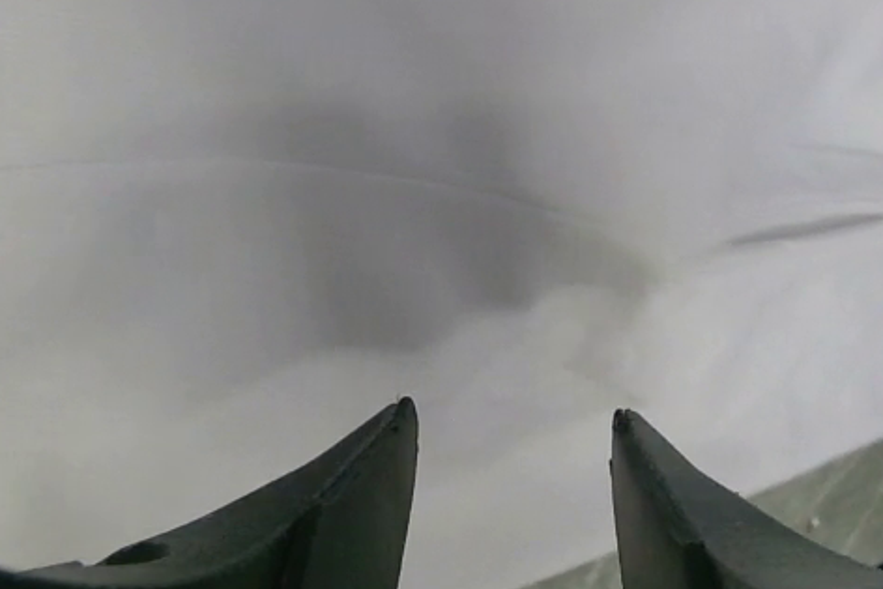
The gap between the jaw tips and the white cloth @ <526, 158> is about 2.7 inches.
